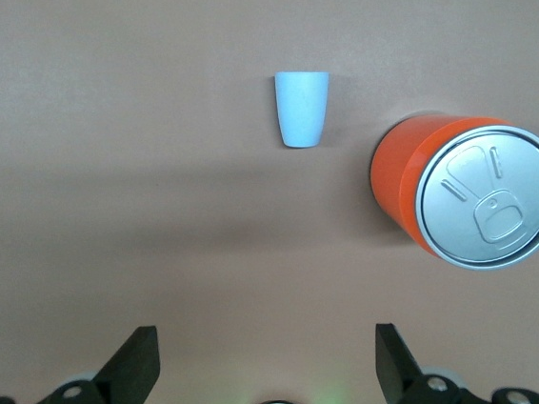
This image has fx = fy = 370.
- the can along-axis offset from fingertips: 9 inches
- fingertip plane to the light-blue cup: 14 inches
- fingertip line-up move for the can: right: 8 inches, up: 2 inches
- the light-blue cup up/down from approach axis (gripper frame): up: 6 inches
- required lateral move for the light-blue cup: right
